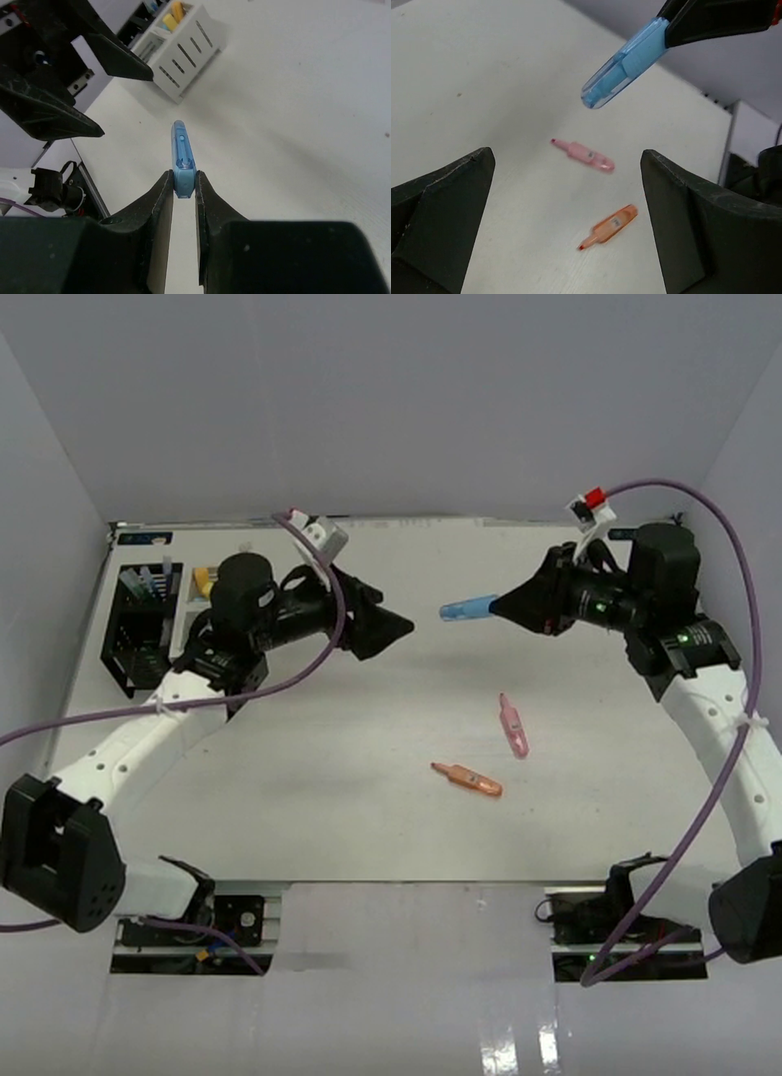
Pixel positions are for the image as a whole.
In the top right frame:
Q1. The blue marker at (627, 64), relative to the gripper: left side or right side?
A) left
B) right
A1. B

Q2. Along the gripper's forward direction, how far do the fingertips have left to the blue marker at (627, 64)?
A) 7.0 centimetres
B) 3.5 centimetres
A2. A

